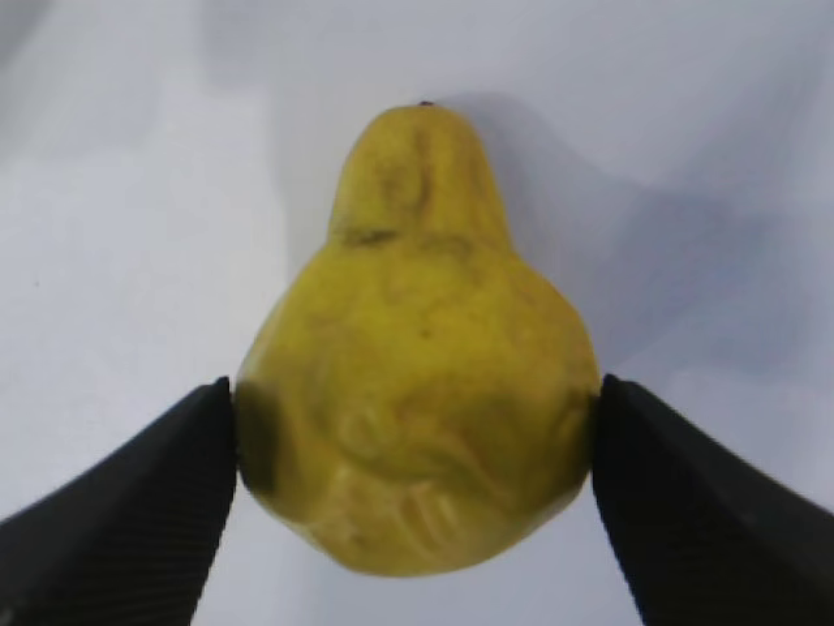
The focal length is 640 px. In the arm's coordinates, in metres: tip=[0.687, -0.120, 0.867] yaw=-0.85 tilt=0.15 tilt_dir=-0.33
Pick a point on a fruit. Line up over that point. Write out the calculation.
Fruit: at (417, 380)
Going straight down, the gripper lands at: (413, 423)
Gap right in the picture ≈ -0.002 m
Gap up in the picture ≈ 0.019 m
Picture right, in the arm's axes = (cos(yaw), sin(yaw)) = (cos(-0.85), sin(-0.85)) = (0.660, -0.751)
Picture up, in the arm's axes = (-sin(yaw), cos(yaw)) = (0.751, 0.660)
Move = gap right × picture right + gap up × picture up = -0.002 × (0.660, -0.751) + 0.019 × (0.751, 0.660) = (0.013, 0.014) m
Target = tip + move = (0.687, -0.120) + (0.013, 0.014) = (0.700, -0.106) m
Distance to move = √(0.013² + 0.014²) = 0.019 m
Lined up before the move (within 0.02 m)? 0.019 < 0.02, so yes
